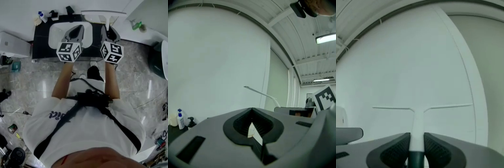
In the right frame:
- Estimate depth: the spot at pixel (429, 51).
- About 57.4 centimetres.
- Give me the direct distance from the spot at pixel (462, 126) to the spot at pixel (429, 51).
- Just about 59.4 centimetres.
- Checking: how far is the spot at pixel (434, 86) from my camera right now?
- Close to 47.8 centimetres.
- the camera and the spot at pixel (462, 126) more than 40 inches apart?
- Nope
